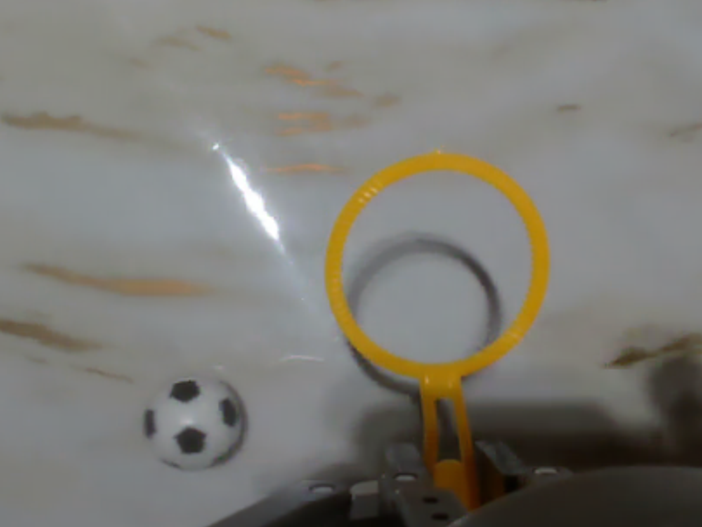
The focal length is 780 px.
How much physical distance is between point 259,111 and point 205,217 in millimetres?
47

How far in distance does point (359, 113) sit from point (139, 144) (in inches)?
3.44

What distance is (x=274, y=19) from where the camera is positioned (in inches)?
12.21

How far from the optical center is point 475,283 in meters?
0.309

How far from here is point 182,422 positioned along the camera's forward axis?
10.58 inches

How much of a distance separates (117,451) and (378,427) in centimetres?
10.2

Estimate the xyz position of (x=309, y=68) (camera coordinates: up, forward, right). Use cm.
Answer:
(7.7, 31.0, -1.6)

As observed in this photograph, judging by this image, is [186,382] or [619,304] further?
[619,304]

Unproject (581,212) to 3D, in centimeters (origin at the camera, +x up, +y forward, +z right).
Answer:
(2.0, 31.2, 9.0)

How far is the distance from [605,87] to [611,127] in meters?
0.016

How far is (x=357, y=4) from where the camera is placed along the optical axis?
0.312 meters

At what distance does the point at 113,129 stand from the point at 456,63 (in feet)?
0.450

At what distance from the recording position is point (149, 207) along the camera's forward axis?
0.999ft

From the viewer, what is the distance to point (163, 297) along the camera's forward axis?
0.304 meters

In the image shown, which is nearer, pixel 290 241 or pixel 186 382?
pixel 186 382

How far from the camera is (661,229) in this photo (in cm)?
31.3

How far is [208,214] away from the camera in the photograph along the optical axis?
0.306m

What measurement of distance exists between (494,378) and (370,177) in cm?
9.2

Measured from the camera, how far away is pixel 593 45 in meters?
0.315

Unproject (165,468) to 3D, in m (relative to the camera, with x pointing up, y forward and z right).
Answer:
(-0.080, 0.300, -0.072)
